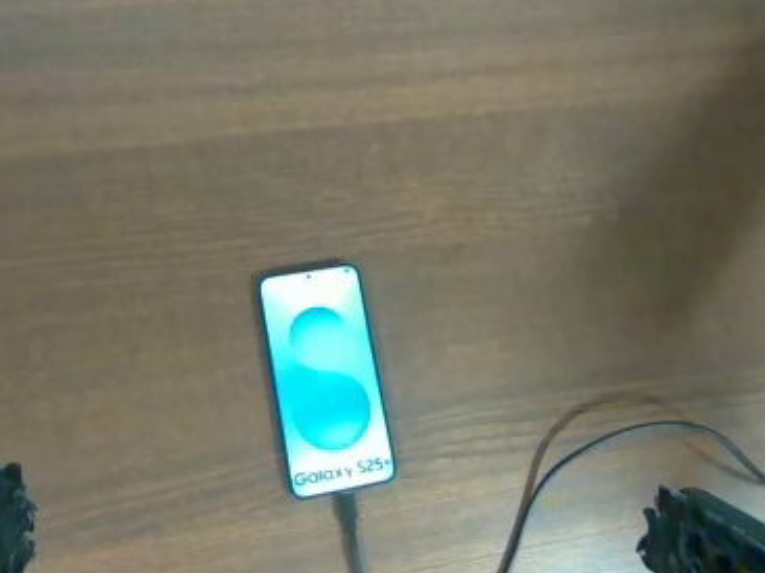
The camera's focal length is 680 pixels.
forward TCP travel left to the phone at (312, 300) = 36.9 centimeters
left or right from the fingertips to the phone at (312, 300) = left
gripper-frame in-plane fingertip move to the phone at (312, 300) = 2.9 centimeters left / 16.0 centimeters down
